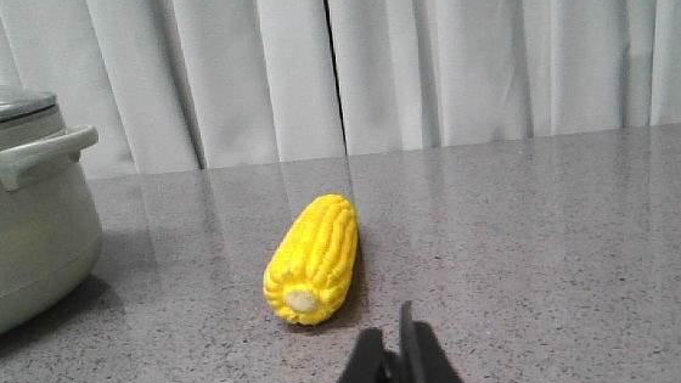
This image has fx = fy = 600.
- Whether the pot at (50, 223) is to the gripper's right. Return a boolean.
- False
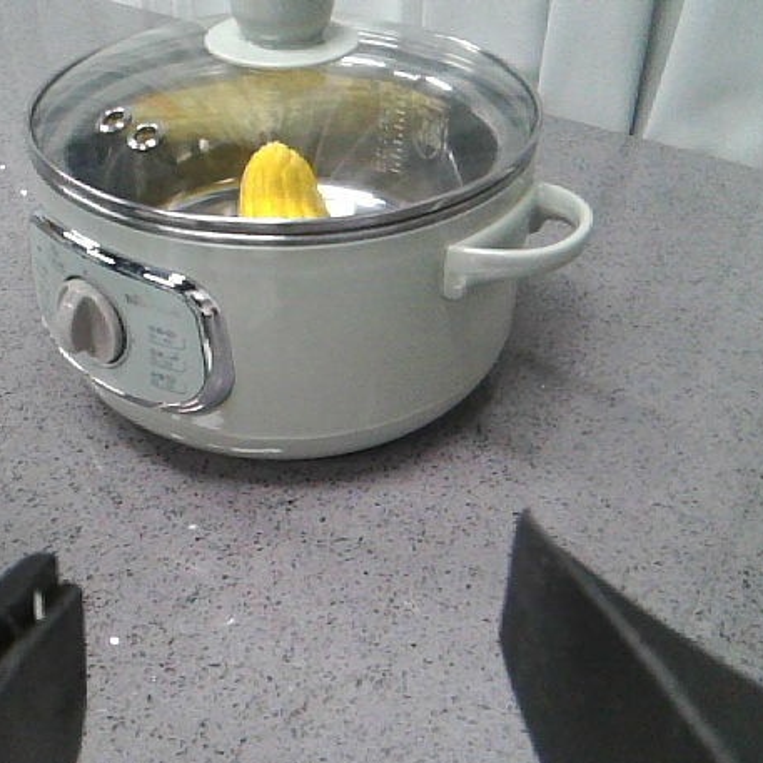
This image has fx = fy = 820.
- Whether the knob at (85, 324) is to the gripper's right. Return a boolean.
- False
